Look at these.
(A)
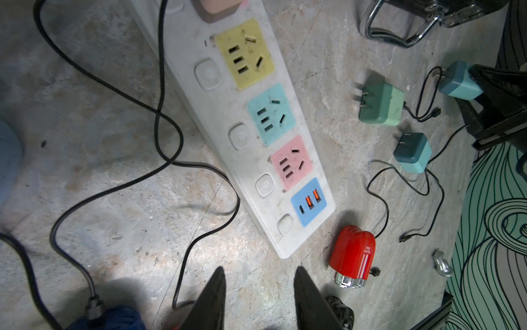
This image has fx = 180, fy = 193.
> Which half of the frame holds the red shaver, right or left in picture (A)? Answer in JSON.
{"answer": "right"}
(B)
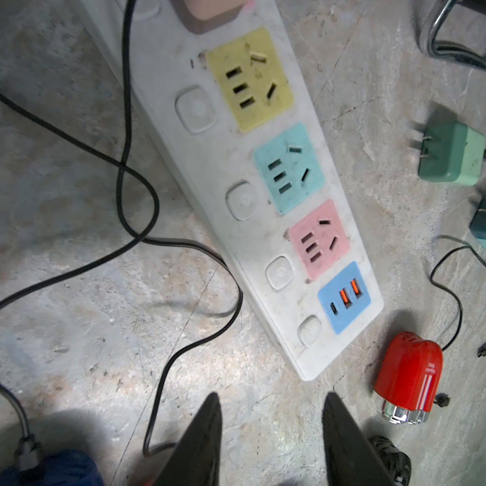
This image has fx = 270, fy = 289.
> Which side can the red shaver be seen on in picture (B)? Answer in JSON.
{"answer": "right"}
